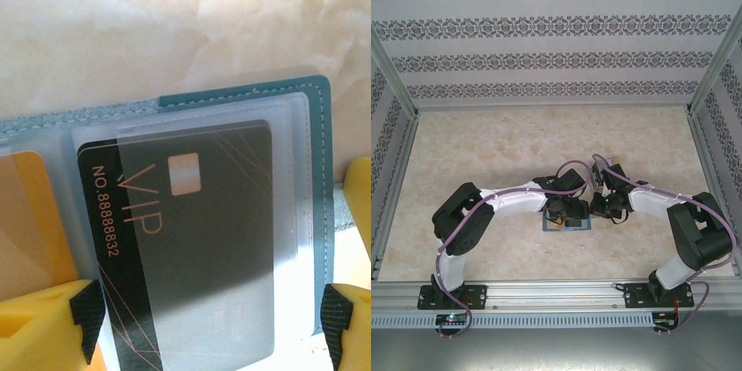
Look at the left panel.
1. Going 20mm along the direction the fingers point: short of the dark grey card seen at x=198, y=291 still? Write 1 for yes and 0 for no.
0
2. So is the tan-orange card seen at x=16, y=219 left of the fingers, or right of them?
left
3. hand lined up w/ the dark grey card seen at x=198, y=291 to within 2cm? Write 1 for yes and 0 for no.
1
